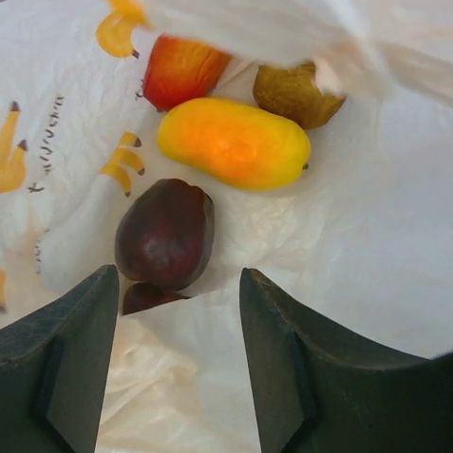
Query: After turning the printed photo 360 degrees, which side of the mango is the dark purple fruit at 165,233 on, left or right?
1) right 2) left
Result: 2)
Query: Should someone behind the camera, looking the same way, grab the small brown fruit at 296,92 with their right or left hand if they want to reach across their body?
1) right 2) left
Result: 2)
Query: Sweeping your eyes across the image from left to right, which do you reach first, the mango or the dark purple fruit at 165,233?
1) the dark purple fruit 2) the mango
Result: 1)
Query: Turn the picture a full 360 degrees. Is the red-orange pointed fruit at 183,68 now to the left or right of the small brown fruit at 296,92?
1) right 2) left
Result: 2)
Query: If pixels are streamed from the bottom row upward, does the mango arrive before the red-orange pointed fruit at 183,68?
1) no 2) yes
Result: 2)
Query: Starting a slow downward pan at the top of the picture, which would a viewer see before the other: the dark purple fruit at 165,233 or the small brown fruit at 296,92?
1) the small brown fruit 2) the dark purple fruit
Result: 1)
